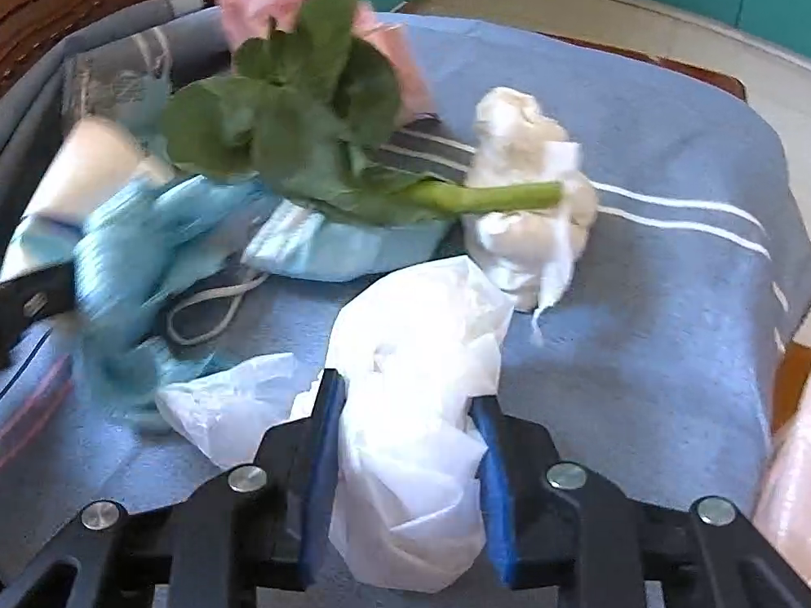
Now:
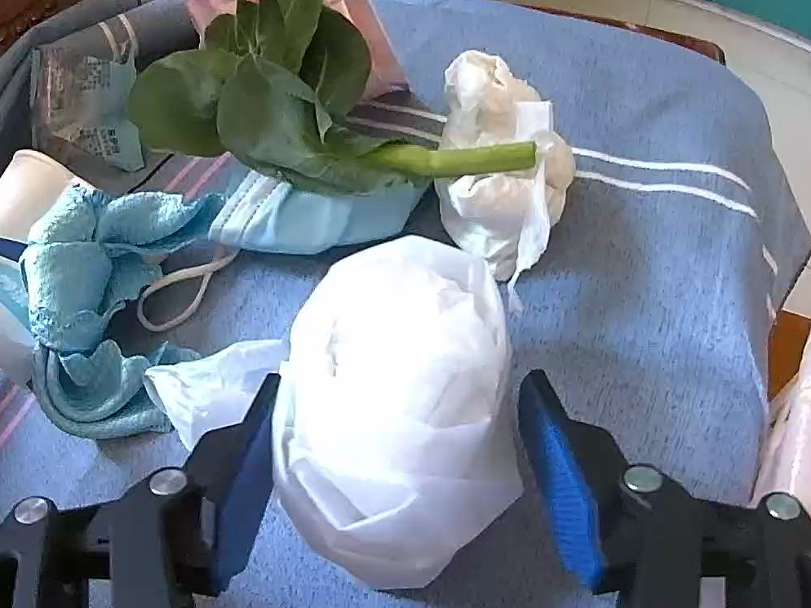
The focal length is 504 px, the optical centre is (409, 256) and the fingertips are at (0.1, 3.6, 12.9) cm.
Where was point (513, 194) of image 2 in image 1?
[538, 232]
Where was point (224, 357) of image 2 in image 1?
[238, 370]
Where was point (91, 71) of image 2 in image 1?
[125, 84]
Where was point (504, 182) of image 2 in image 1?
[530, 220]
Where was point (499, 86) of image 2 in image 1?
[529, 125]
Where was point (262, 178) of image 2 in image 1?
[295, 208]
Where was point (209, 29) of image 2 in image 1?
[240, 50]
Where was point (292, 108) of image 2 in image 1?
[327, 146]
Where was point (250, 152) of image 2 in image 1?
[284, 183]
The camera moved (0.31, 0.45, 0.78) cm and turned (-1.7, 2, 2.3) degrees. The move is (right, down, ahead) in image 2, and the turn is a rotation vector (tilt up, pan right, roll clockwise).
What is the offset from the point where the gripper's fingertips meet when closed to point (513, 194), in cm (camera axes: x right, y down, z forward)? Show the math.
Match in image 1: (538, 232)
Lens distortion: small
Corrected for the turn = (538, 232) rotated by (1.7, -2, -2.3) degrees = (518, 212)
Disparity in y = 212 - 194 = 18 px
Pixels from centre = 212 - 256 = -44 px
Depth = (focal length * move down - pixels from centre * move ahead) / disparity = (504 * 0.45 - (-44) * 0.78) / 18 = (226.8 - (-34.32)) / 18 = 261.12 / 18 = 14.5 cm
Right of the camera = (x - centre x) * depth / focal length = (513 - 409) * 14.5 / 504 = 3.0 cm
Down from the camera = (y - centre y) * depth / focal length = (194 - 256) * 14.5 / 504 = -1.8 cm
Offset = (right, down, depth) - fingertips = (3.0, -1.8, 14.5) - (0.1, 3.6, 12.9) = (2.9, -5.4, 1.6) cm
Would the fingertips close on that exact spot? no
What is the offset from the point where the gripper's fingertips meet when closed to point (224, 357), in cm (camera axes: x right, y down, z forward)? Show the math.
Match in image 1: (238, 370)
Lens distortion: too large to triangulate
Depth by eye ~ 13.8 cm
Right of the camera ~ -5.4 cm
Down from the camera ~ 3.0 cm
Offset = (right, down, depth) - fingertips = (-5.4, 3.0, 13.8) - (0.1, 3.6, 12.9) = (-5.5, -0.6, 0.9) cm
Would the fingertips close on that exact spot? no
